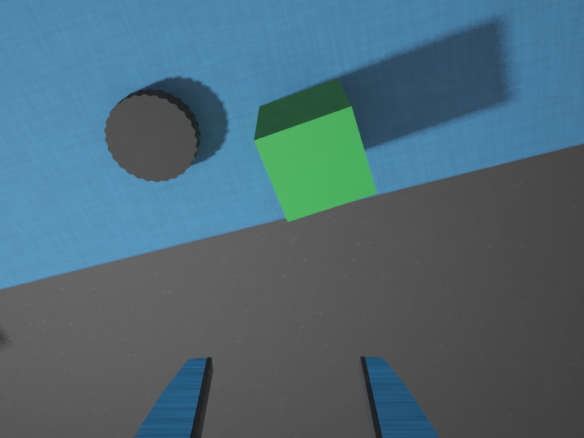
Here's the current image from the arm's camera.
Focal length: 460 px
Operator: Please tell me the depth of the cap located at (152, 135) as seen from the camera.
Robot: 24.3 cm
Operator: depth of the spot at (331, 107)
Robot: 20.2 cm
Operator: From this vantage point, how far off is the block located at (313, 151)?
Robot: 20.3 cm
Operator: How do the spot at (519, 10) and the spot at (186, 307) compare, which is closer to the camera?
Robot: The spot at (519, 10)
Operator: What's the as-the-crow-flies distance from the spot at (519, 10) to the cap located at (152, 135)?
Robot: 19.7 cm
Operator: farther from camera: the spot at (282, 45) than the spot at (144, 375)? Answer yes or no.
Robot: No
